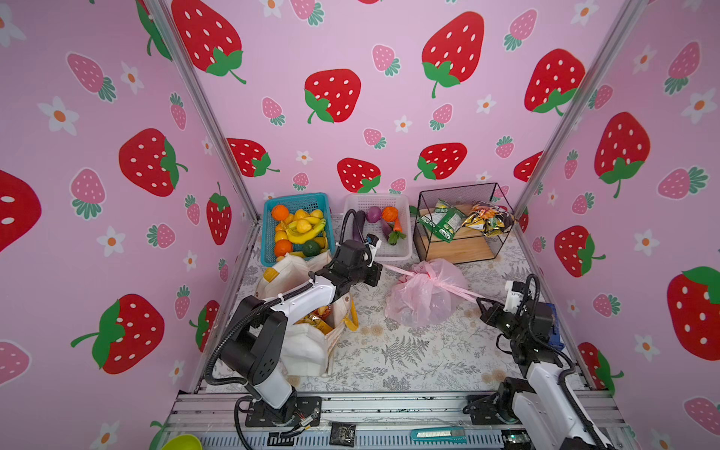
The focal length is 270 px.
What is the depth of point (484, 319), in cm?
75.8
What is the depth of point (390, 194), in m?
1.193
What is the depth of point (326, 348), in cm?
73.1
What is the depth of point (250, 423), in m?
0.732
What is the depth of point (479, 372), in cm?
82.2
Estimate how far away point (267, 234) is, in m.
1.059
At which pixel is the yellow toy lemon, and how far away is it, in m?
(303, 226), 1.085 m
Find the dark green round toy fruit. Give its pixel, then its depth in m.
(310, 248), 1.018 m
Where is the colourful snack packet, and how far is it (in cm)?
(492, 219), 92.4 cm
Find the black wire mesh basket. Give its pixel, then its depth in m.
(465, 224), 0.907 m
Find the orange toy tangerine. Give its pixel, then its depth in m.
(280, 213), 1.142 m
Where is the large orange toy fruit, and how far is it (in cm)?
(283, 246), 106.2 cm
